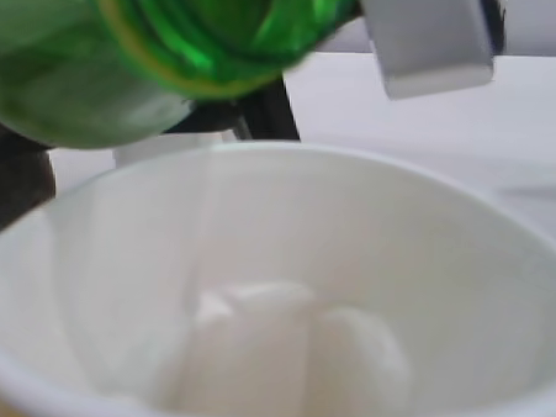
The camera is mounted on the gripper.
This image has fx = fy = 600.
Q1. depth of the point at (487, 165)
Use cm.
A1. Approx. 41.8 cm

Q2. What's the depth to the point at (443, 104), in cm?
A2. Approx. 52.0 cm

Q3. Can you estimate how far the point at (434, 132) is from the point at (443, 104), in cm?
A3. Approx. 6.1 cm

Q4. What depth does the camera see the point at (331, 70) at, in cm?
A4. Approx. 62.3 cm

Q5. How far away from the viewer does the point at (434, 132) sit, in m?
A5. Approx. 0.471 m

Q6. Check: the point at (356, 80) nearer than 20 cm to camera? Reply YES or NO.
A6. NO

